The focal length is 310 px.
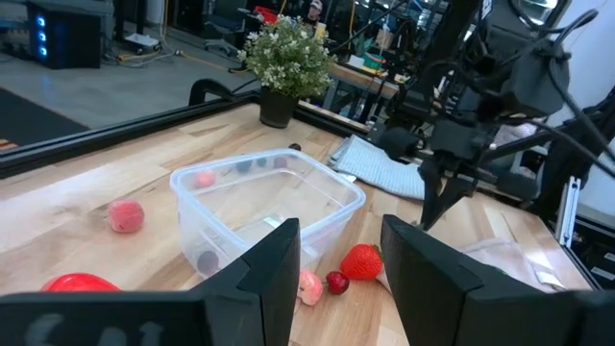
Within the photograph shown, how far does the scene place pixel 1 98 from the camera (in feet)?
6.681

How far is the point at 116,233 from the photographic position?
295 millimetres

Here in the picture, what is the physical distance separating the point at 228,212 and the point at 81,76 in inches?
127.55

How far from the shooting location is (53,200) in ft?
0.997

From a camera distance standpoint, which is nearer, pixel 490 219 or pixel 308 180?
pixel 308 180

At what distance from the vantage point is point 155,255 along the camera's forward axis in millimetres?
286

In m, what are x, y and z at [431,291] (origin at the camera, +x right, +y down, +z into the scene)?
(0.027, 0.026, 0.069)

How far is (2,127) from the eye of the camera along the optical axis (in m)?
1.773

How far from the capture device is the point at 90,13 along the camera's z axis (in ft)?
9.118

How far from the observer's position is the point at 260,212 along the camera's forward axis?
1.280 ft

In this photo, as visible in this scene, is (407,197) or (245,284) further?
(407,197)

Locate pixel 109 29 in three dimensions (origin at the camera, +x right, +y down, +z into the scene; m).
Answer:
(-2.061, -1.495, 3.141)

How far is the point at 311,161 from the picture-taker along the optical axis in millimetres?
368

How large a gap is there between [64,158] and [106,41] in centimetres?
365.6

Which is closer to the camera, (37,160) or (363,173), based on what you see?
(37,160)

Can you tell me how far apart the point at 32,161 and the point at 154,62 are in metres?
4.028

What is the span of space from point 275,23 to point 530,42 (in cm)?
41.2
